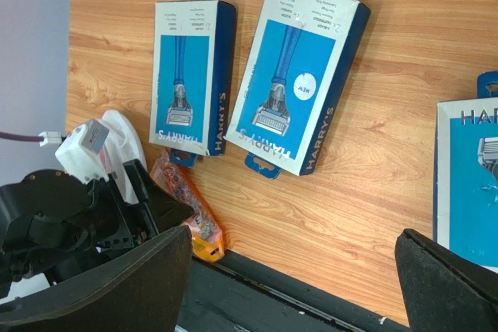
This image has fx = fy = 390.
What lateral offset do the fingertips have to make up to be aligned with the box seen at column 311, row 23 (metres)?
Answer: Approximately 0.02m right.
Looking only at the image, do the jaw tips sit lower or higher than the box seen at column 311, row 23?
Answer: In the image, the jaw tips appear lower than the box seen at column 311, row 23.
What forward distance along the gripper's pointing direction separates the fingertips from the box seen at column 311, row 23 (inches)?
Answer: Something like 12in.
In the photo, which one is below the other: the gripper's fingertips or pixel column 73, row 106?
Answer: In the photo, the gripper's fingertips are below pixel column 73, row 106.
